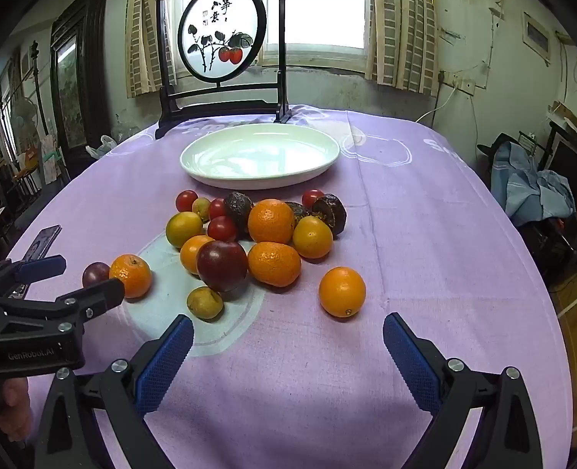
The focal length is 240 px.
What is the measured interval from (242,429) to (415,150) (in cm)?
52.9

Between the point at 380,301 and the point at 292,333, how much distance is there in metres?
0.080

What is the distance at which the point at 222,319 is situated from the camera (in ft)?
0.582

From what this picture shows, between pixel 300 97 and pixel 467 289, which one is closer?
pixel 467 289

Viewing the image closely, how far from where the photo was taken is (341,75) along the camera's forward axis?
937mm

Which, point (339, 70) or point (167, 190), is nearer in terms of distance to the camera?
point (167, 190)

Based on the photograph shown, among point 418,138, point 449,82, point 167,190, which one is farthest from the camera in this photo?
point 449,82

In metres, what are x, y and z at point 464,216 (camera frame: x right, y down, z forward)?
(0.257, -0.031, 0.274)

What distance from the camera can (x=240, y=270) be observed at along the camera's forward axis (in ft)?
0.577

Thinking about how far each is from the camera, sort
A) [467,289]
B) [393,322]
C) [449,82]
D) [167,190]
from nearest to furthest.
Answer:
[393,322], [467,289], [167,190], [449,82]

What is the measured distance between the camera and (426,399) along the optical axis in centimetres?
5.8

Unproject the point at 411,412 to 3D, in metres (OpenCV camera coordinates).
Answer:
(0.086, 0.122, 0.112)

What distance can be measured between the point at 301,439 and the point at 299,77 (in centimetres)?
126.3

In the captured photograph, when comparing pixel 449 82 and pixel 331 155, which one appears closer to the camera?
pixel 331 155

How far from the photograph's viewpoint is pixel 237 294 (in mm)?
195

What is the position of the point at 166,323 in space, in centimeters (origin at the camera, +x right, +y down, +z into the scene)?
(-10.3, 7.3, 16.8)

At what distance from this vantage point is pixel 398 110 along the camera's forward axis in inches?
38.73

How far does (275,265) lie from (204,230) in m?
0.113

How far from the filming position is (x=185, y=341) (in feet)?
0.314

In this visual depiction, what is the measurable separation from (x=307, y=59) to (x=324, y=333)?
1.199m

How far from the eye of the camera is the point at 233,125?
54.2cm

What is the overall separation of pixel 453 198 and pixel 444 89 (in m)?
0.991

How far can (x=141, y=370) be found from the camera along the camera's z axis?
0.060 metres
